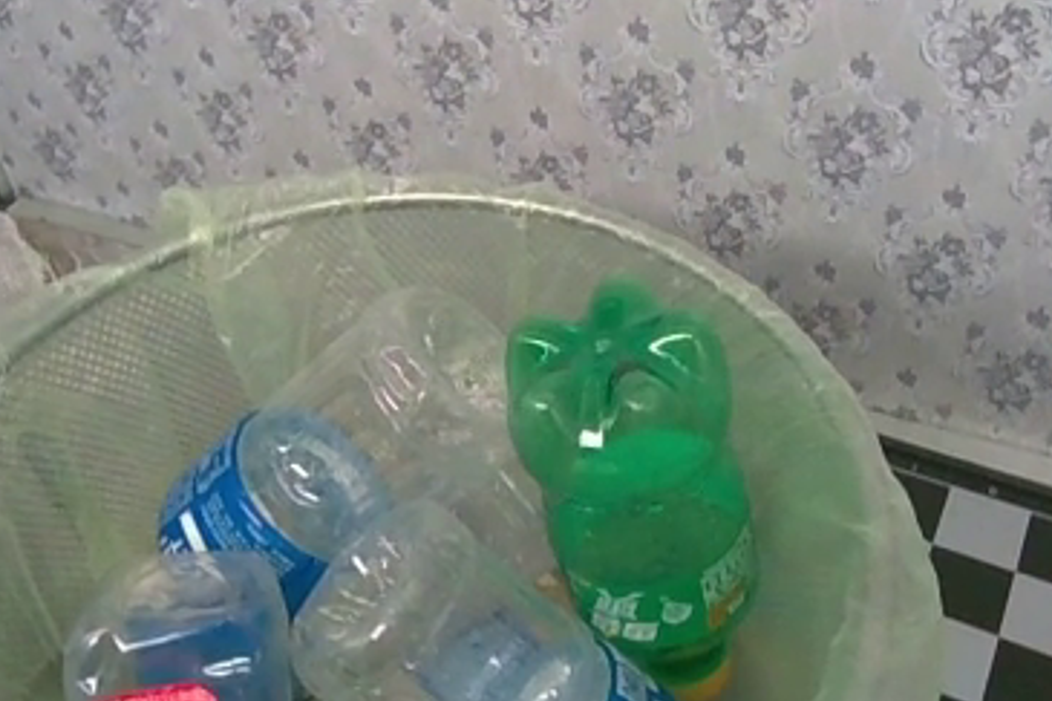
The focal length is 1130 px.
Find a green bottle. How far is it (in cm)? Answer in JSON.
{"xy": [618, 396], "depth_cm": 28.7}
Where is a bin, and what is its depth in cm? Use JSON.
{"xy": [15, 488], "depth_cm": 33.7}
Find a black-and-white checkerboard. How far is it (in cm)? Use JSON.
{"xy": [1041, 569], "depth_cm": 54.1}
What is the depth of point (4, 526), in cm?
33.2
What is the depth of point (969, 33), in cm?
51.9
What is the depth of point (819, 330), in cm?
67.3
